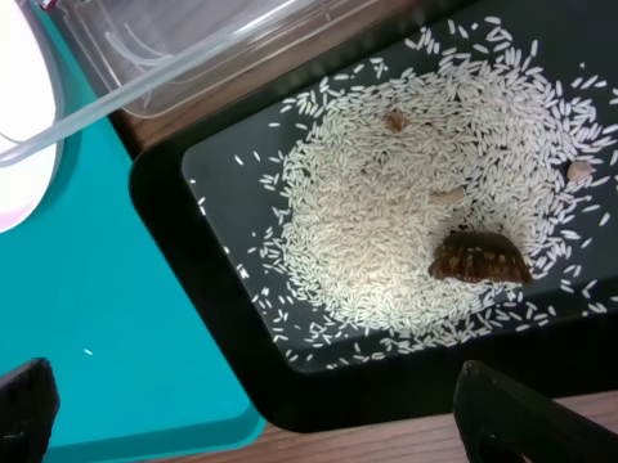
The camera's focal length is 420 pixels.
Input: State the distance between the gripper fingertips and the black tray at (x=582, y=355). Use meters.
Output: 0.204
